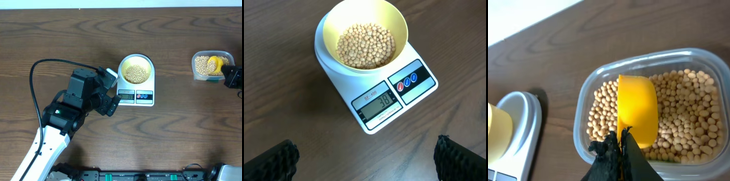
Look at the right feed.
Input: Find out if the beans at (x=687, y=113) is farther than 0.4 metres from the camera
Output: no
Input: the depth at the yellow scoop at (x=637, y=110) (metres)?
Output: 0.122 metres
Input: For this image, determine the depth of the spot at pixel (x=631, y=70). Answer in metres.
Output: 0.196 metres
Input: Give the depth of the spot at pixel (x=542, y=167) relative to the camera. Answer in metres.
Output: 0.294 metres
